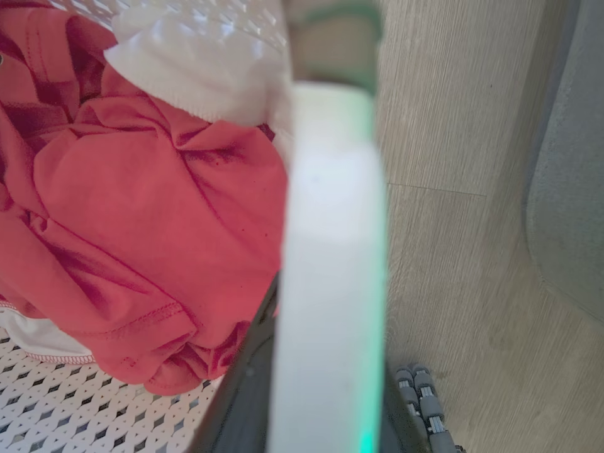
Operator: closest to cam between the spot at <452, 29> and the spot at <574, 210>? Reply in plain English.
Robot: Of the two, the spot at <452, 29> and the spot at <574, 210>, the one nearest the camera is the spot at <574, 210>.
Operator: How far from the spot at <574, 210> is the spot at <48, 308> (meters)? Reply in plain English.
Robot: The segment joining the spot at <48, 308> and the spot at <574, 210> has a length of 0.32 meters.
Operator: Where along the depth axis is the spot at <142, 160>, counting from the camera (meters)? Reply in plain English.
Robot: The spot at <142, 160> is at a depth of 0.17 meters.
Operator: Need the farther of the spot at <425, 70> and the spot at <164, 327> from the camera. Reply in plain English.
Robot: Measured from the camera, the farther of the spot at <425, 70> and the spot at <164, 327> is the spot at <425, 70>.
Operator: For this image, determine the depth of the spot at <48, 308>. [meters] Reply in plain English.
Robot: Relative to the camera, the spot at <48, 308> sits at a depth of 0.17 meters.
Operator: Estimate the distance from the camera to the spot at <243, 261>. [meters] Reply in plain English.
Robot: Along the camera's viewing axis, the spot at <243, 261> is 0.18 meters out.
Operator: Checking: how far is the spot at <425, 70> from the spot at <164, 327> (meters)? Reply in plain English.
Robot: The real-world distance between the spot at <425, 70> and the spot at <164, 327> is approximately 0.36 meters.
